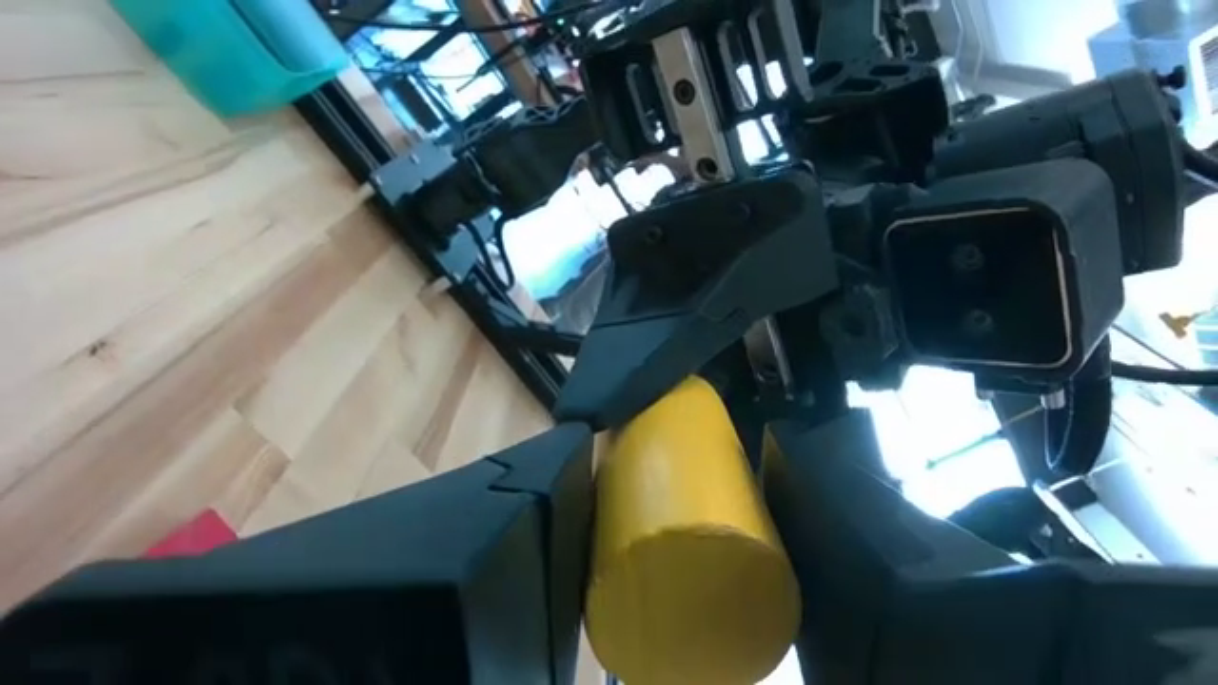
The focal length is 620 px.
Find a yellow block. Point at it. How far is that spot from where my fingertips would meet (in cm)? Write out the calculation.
Where the fingertips would meet: at (672, 457), depth ≈ 11.0 cm
Yellow block: at (691, 609), depth ≈ 7.9 cm
Forward = object depth - fingertip depth = 7.9 - 11.0 = -3.1 cm
Right of the fingertips ≈ 0.0 cm
Down from the fingertips ≈ 1.4 cm
Straight-line distance = √(forward² + right² + down²) = √((-3.1)² + 0.0² + 1.4²) = 3.4 cm
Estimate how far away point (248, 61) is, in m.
0.423
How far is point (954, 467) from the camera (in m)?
3.306
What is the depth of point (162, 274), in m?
0.331
